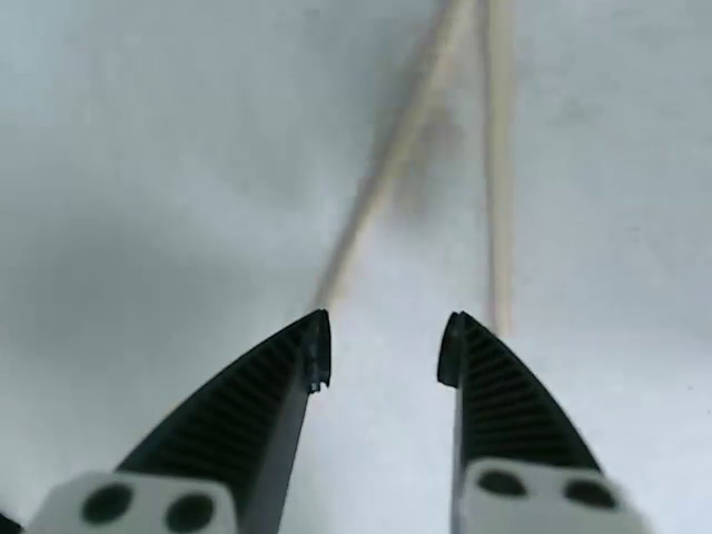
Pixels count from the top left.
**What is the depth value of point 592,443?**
17.6 centimeters.

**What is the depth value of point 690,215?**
15.2 centimeters.

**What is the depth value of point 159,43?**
13.5 centimeters.

